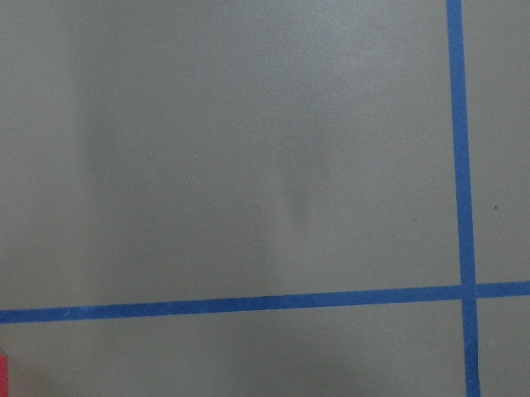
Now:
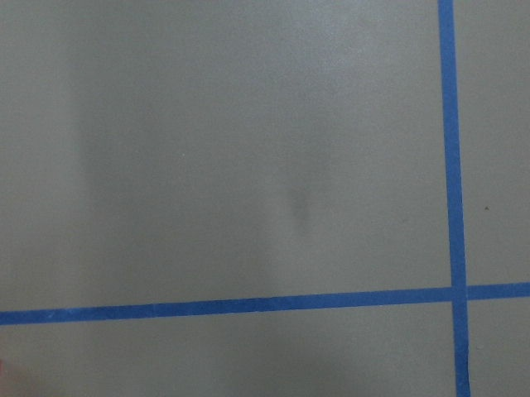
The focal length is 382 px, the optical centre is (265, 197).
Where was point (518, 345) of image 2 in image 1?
[527, 342]
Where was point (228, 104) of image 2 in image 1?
[240, 106]
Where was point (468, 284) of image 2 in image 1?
[477, 282]
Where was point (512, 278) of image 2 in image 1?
[521, 276]
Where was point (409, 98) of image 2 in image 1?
[418, 99]
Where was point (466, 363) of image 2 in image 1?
[476, 360]
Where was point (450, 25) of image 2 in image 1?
[458, 27]
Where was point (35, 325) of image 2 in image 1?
[51, 323]
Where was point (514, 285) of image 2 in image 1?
[523, 284]
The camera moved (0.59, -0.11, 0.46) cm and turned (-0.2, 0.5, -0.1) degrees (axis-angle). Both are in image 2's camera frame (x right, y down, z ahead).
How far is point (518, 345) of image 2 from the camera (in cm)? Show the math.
Match in image 1: (527, 342)
Lens distortion: small
Without the rotation = (527, 342) rotated by (0.2, -0.5, 0.1) degrees = (522, 340)
Disparity in y = 340 − 345 = -5 px, too small to triangulate
Depth ≈ 26.2 cm
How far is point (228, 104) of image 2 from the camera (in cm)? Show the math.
Match in image 1: (240, 106)
Lens distortion: small
Without the rotation = (240, 106) rotated by (0.2, -0.5, 0.1) degrees = (237, 104)
Disparity in x = 237 − 228 = 9 px, too small to triangulate
Depth ≈ 26.5 cm
